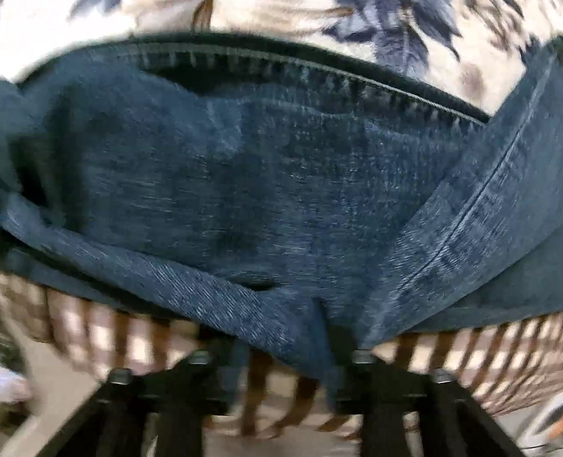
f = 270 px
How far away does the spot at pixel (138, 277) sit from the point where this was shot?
About 0.080 meters.
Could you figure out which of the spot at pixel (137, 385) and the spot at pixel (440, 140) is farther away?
The spot at pixel (440, 140).
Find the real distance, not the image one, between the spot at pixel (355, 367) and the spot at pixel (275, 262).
About 0.044 meters.
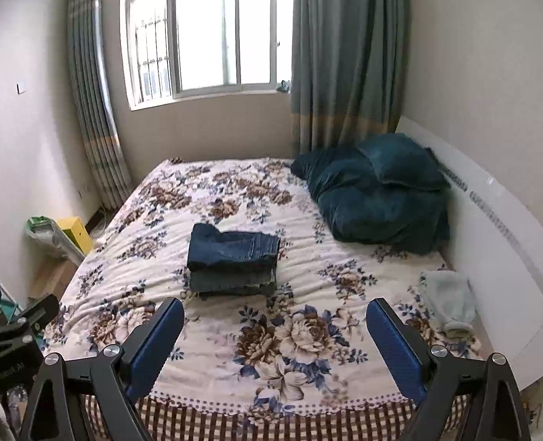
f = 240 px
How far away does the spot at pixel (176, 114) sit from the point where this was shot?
About 1.683 meters.
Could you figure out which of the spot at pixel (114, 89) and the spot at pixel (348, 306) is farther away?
The spot at pixel (114, 89).
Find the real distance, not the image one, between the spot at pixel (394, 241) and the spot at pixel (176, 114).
About 1.778 meters.
